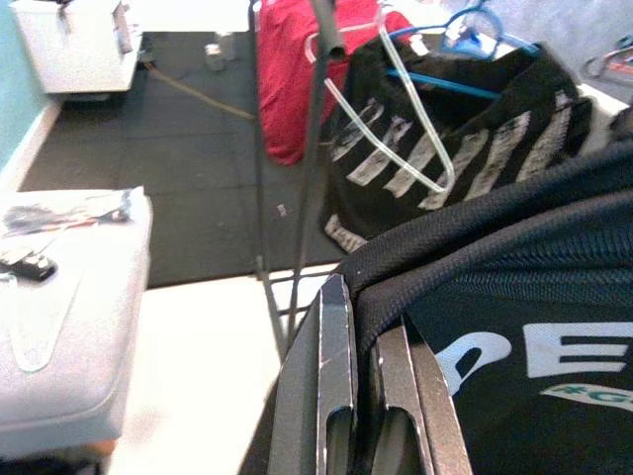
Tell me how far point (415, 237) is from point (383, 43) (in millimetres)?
487

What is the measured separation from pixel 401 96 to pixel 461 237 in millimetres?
480

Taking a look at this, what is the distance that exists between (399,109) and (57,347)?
23.61 inches

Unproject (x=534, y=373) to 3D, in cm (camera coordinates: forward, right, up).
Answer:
(12.3, 6.7, -4.2)

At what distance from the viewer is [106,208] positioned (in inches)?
33.68

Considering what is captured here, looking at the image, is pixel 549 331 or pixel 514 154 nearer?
pixel 549 331

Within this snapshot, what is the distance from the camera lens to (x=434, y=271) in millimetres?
84

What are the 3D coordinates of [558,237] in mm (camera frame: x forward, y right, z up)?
(83, 50, 0)

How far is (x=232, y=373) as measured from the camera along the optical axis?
97.7 cm

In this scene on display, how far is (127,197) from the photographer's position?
89.3cm

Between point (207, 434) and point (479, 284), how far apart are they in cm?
92.1

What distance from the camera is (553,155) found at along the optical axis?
465 millimetres

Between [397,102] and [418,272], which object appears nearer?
[418,272]

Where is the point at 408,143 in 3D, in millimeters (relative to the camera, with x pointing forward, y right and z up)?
(548, 124, 128)

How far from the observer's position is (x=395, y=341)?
0.075m

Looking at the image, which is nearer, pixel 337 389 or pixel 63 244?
pixel 337 389

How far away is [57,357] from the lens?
1.901 feet

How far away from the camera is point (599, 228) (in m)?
0.082

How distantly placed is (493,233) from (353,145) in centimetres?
54.8

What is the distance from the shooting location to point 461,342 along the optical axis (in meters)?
0.108

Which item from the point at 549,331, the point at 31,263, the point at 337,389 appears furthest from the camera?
the point at 31,263

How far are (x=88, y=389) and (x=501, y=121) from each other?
654mm

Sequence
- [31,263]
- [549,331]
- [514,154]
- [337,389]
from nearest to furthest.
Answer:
[337,389], [549,331], [514,154], [31,263]
